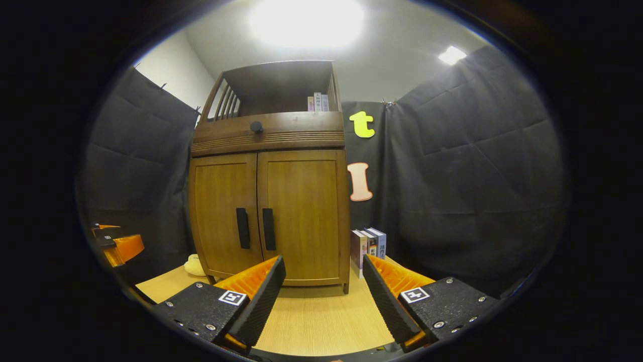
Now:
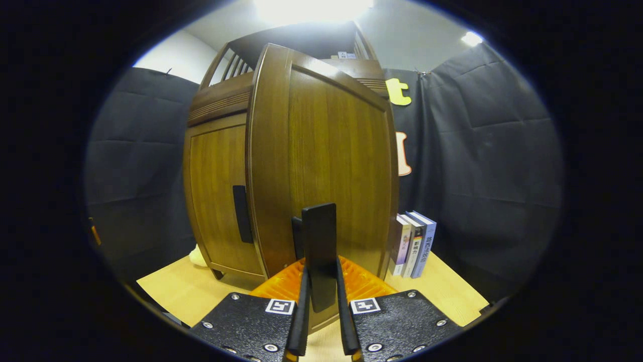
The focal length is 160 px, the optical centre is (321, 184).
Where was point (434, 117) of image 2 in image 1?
[393, 147]
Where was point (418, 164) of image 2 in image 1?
[379, 189]
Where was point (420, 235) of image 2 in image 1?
[374, 244]
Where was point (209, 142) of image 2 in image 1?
[213, 173]
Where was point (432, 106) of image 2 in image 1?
[392, 136]
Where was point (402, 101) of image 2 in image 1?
[366, 133]
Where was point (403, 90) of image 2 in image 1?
[368, 123]
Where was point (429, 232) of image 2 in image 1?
[381, 241]
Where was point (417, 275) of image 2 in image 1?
hidden
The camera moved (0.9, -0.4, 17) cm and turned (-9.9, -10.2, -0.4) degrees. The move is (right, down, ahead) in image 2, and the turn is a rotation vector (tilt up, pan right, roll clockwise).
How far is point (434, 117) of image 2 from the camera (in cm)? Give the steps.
In image 1: (393, 147)
Lens distortion: too large to triangulate
Estimated depth ≈ 79.2 cm
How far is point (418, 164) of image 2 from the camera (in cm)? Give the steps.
In image 1: (379, 189)
Lens distortion: too large to triangulate
Estimated depth ≈ 96.1 cm
